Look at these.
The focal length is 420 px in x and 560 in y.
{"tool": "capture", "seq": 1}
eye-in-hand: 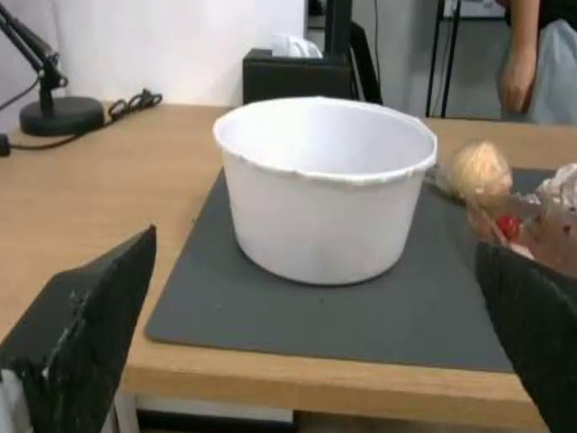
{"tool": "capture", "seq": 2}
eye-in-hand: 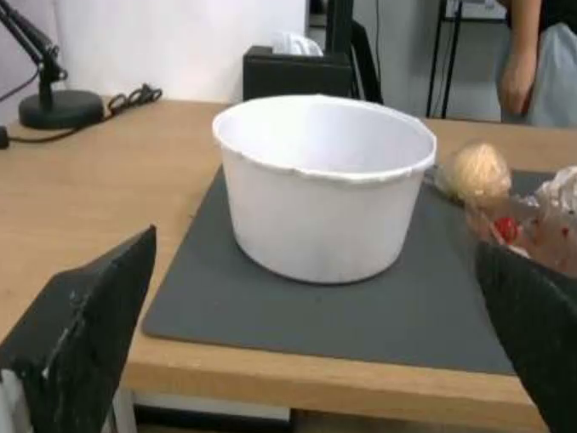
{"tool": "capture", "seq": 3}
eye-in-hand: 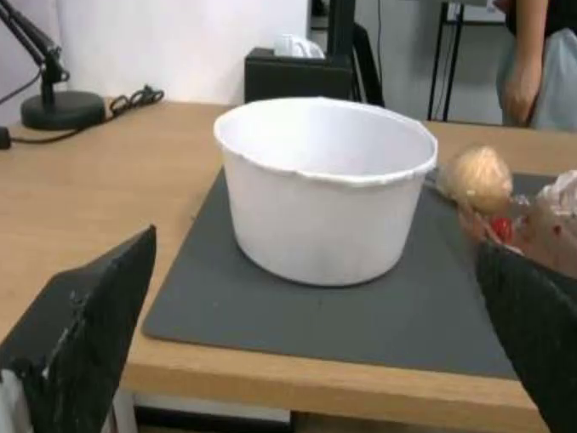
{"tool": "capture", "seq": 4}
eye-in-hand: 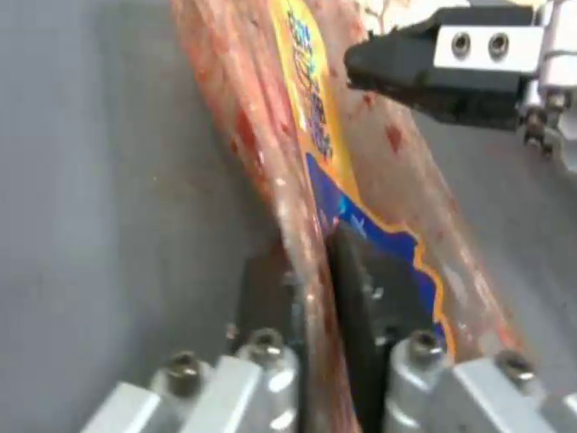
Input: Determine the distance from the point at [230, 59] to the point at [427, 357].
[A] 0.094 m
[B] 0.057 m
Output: [A]
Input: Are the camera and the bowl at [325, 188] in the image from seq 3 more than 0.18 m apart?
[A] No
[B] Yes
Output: [B]
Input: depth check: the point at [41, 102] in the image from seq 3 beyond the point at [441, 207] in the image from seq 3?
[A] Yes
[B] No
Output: [A]
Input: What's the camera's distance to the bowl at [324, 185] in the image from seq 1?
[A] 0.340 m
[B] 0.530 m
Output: [A]
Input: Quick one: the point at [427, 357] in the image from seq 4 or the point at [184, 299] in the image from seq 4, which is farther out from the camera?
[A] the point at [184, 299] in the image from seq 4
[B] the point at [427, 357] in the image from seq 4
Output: [A]
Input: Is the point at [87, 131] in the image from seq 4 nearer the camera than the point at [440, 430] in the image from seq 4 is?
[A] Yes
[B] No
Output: [B]
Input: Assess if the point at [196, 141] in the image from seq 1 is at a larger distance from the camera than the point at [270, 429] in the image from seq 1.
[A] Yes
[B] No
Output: [B]
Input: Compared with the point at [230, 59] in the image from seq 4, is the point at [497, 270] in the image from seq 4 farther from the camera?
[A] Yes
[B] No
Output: [A]
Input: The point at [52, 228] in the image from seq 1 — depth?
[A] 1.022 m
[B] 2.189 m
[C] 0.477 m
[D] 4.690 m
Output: [C]
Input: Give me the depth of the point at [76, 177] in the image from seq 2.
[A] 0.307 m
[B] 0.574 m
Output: [B]
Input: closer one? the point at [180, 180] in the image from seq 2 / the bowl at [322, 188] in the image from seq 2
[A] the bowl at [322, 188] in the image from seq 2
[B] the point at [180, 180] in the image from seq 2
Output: [A]
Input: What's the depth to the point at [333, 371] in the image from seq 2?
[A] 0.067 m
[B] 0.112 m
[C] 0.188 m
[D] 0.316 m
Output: [D]
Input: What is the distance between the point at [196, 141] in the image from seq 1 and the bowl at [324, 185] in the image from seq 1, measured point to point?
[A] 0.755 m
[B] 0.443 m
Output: [B]
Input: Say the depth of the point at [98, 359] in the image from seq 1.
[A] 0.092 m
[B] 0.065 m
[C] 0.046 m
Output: [A]
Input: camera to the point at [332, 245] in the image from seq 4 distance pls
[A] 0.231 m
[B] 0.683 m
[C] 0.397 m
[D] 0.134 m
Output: [D]
